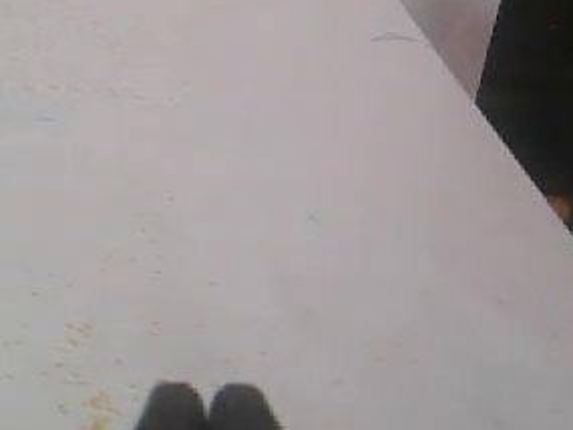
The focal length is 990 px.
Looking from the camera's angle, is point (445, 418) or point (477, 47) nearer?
point (445, 418)

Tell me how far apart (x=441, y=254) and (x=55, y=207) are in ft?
0.554

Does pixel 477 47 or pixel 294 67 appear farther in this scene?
pixel 477 47

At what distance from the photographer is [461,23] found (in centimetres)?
81.9

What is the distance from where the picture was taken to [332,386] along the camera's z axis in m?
0.362

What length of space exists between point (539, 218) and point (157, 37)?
0.782 ft

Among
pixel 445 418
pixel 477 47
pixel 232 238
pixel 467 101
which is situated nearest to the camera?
pixel 445 418

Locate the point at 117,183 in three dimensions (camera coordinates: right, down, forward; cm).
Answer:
(-7.6, -1.4, 44.3)

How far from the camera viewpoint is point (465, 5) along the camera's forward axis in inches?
31.90

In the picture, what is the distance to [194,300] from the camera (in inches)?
15.19

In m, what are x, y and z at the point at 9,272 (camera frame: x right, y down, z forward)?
(-0.109, 0.023, 0.380)

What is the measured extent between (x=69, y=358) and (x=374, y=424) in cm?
11.0

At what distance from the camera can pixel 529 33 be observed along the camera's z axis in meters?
2.219

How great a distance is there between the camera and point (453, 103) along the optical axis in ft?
1.847

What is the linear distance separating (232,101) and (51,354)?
214 mm

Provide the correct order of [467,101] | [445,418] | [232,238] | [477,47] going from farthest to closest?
1. [477,47]
2. [467,101]
3. [232,238]
4. [445,418]

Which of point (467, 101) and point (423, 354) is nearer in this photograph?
point (423, 354)

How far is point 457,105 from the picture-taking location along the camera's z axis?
1.841ft

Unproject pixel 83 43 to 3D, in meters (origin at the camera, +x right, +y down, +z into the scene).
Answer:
(-0.114, -0.097, 0.550)

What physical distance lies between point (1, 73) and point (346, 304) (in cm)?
23.1

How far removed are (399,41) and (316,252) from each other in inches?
9.31

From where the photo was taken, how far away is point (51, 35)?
21.75 inches

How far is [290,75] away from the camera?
55.8cm
